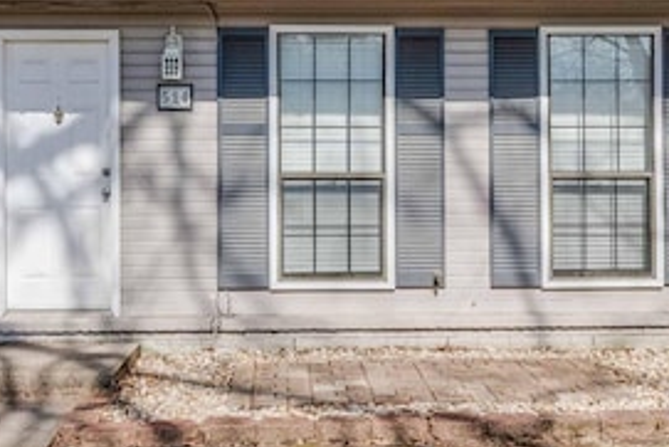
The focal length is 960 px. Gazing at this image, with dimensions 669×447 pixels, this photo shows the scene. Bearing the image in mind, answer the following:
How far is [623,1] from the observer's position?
6707 mm

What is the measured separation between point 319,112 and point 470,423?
8.66ft

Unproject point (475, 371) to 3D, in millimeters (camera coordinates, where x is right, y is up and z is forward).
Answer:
(911, -953, 6309)

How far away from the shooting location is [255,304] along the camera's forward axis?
6.84m

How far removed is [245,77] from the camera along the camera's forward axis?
22.0ft

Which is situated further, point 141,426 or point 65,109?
point 65,109

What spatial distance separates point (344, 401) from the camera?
560 centimetres

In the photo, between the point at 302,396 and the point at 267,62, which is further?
the point at 267,62

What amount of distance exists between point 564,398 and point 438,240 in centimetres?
162

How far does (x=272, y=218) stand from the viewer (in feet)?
22.4

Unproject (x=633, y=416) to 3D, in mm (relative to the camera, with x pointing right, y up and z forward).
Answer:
(1592, -1020, 5223)

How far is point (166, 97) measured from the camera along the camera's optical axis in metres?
6.68

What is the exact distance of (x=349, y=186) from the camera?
6883 millimetres

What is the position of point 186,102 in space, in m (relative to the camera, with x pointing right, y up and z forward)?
(-1.05, 0.86, 6.69)

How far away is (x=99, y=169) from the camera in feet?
22.1

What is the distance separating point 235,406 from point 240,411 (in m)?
0.11

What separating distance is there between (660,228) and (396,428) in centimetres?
293

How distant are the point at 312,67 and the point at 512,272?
6.73 feet

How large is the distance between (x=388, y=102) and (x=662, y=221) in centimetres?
215

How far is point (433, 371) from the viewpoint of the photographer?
628cm
